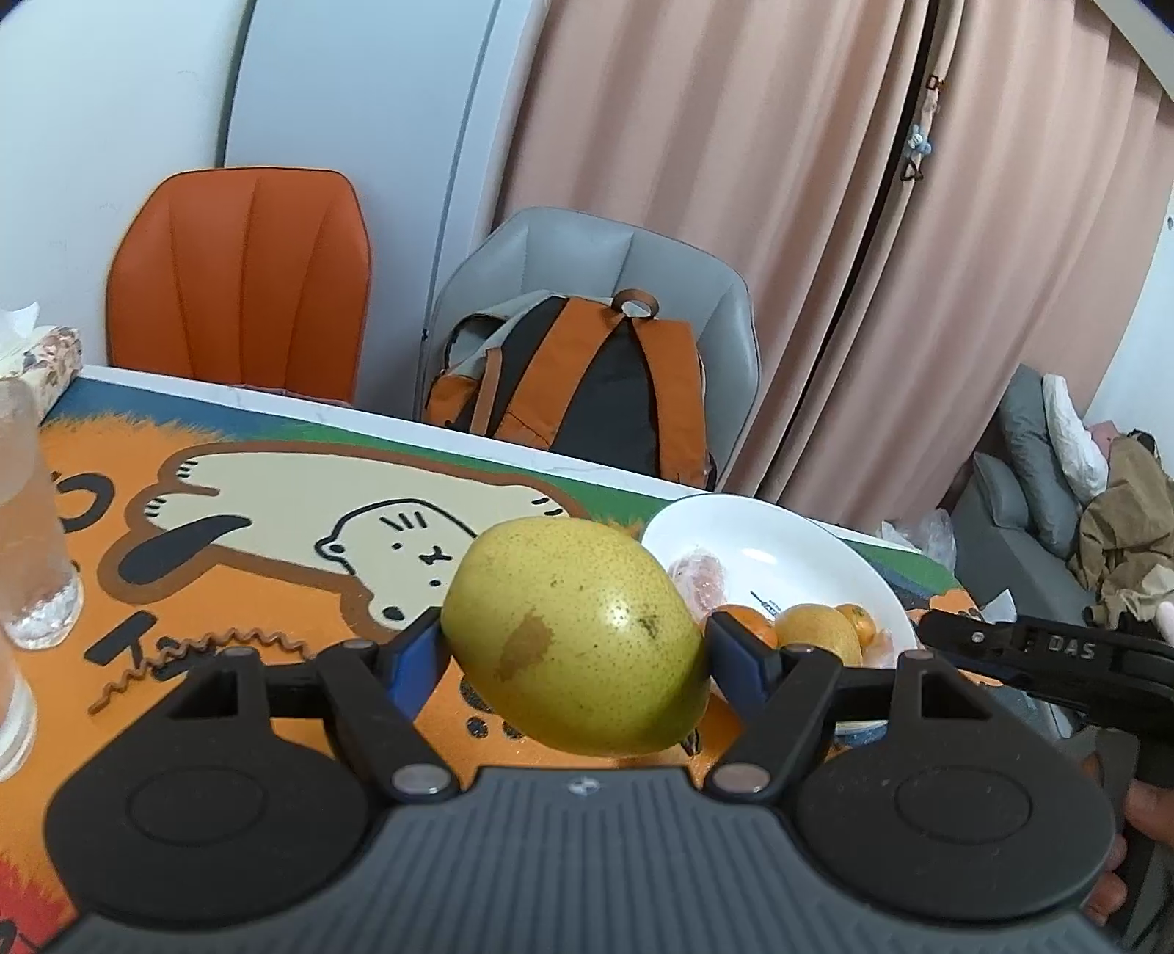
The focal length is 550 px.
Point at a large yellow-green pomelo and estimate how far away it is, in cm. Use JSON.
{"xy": [564, 621], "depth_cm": 11.5}
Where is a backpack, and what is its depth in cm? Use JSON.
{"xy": [585, 379], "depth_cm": 65.7}
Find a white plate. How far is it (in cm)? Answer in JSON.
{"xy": [780, 561], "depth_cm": 38.3}
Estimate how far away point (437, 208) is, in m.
0.844
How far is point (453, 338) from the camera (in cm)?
69.5
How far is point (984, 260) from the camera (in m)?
1.232
